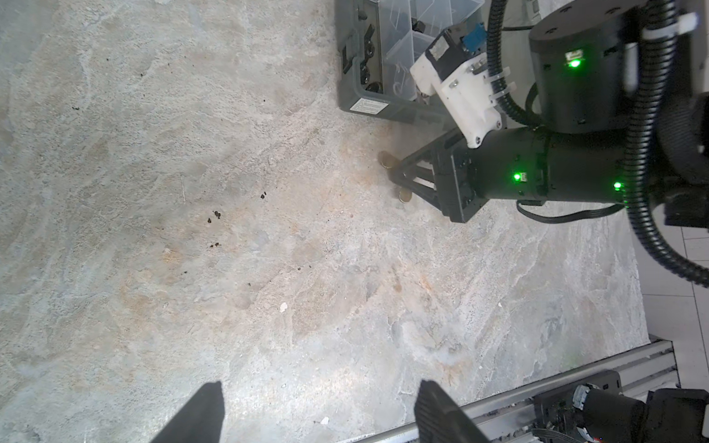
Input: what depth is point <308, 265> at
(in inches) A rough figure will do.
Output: I'd estimate 12 in.
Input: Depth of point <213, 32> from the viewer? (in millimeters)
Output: 283 mm or so.
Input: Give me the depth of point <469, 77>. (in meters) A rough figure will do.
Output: Close to 0.27 m.
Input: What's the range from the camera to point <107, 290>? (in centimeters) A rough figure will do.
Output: About 22 cm from the camera.
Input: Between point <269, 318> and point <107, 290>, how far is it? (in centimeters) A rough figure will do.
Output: About 13 cm.
